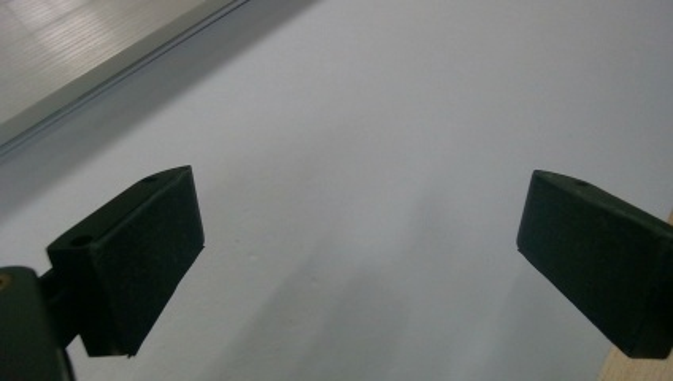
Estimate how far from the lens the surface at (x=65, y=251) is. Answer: 6.1 centimeters
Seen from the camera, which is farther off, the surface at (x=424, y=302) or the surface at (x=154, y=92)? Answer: the surface at (x=154, y=92)
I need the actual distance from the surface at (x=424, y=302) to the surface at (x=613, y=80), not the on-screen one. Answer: 17.2 centimeters
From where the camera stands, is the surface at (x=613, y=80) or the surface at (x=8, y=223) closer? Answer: the surface at (x=8, y=223)
